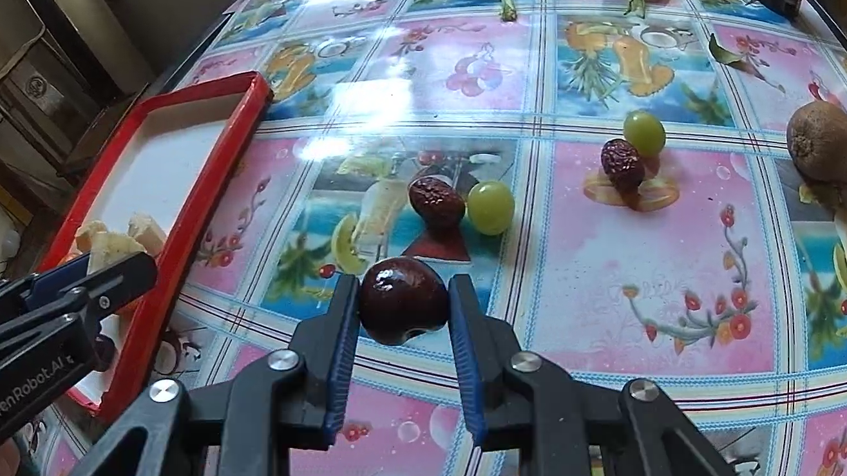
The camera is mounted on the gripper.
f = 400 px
[request] What is the longest measurement of the dark red jujube?
[reply] About 1.2 inches.
[request] What's the dark red jujube's width?
[reply] About 0.9 inches.
[request] Calculate the distance from the dark red jujube seen at (437, 203) to the tray seen at (199, 188).
[reply] About 6.4 inches.
[request] I'm curious how wide the green grape is.
[reply] About 0.9 inches.
[request] Which lies at a shorter distance from the camera: the dark red jujube or the tray?
[reply] The dark red jujube.
